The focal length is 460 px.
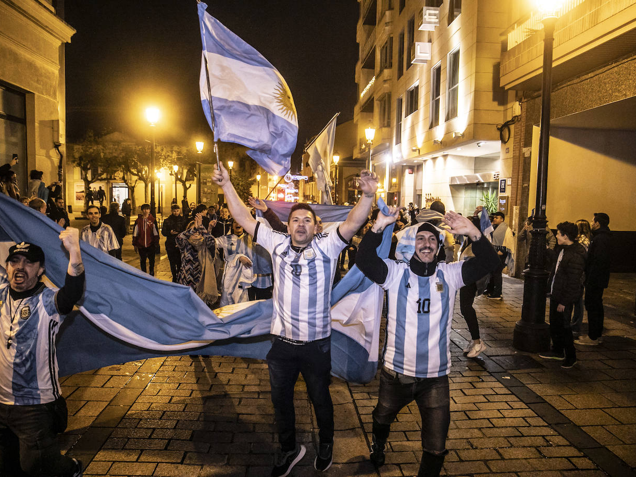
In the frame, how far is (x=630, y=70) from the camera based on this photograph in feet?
31.3

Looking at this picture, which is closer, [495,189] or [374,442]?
[374,442]

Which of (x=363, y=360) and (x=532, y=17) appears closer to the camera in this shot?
(x=363, y=360)

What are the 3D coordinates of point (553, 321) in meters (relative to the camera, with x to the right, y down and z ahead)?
(3.28, 1.15, 6.44)

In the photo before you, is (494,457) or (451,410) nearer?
(494,457)

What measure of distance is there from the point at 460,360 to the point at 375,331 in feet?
8.73

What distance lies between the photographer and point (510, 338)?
7664mm

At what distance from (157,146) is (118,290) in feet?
170

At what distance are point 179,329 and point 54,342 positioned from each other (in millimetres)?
1273

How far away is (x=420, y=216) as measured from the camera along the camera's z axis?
4016mm

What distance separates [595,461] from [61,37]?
61.1 feet

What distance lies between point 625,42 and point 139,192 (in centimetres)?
6712

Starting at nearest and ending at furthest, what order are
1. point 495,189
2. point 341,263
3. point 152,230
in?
1. point 152,230
2. point 341,263
3. point 495,189

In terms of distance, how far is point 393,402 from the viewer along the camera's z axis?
11.7ft

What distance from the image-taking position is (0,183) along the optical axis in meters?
8.00

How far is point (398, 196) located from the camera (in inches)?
1175

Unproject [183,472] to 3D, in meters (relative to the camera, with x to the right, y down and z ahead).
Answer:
(-1.09, 1.89, 3.76)

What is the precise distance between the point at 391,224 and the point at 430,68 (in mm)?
20245

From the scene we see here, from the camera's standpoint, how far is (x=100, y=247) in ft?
27.9

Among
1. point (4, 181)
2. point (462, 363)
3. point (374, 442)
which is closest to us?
point (374, 442)

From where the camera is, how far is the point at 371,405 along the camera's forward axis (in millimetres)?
5104

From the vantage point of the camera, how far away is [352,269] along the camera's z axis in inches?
182

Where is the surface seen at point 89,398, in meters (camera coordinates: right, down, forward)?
(-2.48, 1.74, 5.06)
